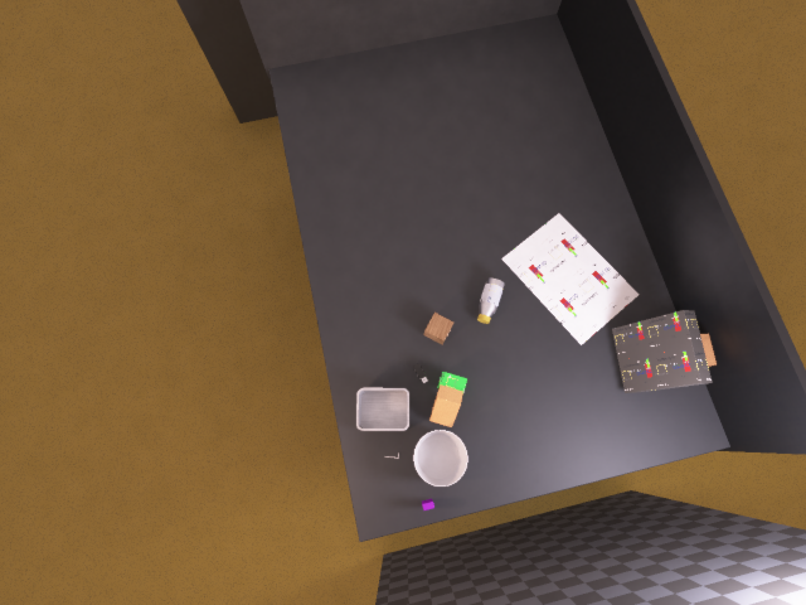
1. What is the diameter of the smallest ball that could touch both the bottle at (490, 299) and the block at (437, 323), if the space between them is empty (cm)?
6.4
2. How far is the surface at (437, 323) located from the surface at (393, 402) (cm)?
22.0
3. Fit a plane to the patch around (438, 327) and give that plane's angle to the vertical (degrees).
90
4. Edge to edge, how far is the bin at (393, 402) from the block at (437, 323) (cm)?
14.6
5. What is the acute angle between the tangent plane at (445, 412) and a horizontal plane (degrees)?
54
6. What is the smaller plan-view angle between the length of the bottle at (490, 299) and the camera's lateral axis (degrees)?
70
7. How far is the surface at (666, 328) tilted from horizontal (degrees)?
60
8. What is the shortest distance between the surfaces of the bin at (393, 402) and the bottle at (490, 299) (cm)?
25.2
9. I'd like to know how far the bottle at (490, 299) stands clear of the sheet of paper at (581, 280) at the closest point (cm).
5.5
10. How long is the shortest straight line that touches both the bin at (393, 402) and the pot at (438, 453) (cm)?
3.7
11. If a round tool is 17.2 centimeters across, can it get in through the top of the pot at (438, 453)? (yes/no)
no
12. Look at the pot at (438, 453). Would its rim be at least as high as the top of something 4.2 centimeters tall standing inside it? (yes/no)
yes
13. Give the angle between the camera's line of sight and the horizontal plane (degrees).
74
